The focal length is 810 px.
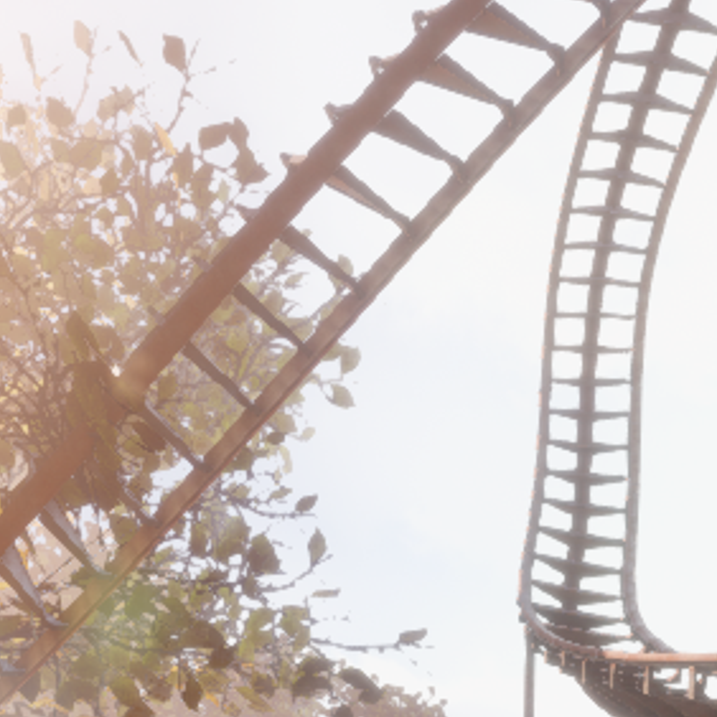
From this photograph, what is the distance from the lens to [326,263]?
956 centimetres

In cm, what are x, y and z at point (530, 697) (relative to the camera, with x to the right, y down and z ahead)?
(303, 611, 1420)

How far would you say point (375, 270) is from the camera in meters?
9.83

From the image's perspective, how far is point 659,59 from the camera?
60.3 feet

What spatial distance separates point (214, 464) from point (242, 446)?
396 mm

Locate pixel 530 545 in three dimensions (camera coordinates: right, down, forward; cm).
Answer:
(378, 428, 1826)

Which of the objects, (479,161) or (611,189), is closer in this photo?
(479,161)

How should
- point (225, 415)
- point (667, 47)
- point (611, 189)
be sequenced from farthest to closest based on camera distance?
1. point (611, 189)
2. point (667, 47)
3. point (225, 415)

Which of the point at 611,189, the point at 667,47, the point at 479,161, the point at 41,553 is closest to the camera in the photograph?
the point at 479,161

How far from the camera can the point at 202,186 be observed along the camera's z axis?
15.1 meters

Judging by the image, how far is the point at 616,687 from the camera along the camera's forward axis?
11.0 m

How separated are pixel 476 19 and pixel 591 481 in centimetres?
1271

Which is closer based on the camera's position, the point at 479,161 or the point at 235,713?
the point at 479,161

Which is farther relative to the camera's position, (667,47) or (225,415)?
(667,47)

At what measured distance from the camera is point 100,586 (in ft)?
31.3

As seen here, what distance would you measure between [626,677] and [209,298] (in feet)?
31.9

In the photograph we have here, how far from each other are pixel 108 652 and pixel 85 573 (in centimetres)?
422

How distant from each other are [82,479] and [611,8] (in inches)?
342

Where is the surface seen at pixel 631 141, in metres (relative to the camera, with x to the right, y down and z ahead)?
(5.93, -4.64, 19.49)

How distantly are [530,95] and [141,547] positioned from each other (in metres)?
7.14

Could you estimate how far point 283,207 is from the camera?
31.3 feet

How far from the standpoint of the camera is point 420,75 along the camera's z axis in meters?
10.1

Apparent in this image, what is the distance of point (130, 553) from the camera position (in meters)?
9.52
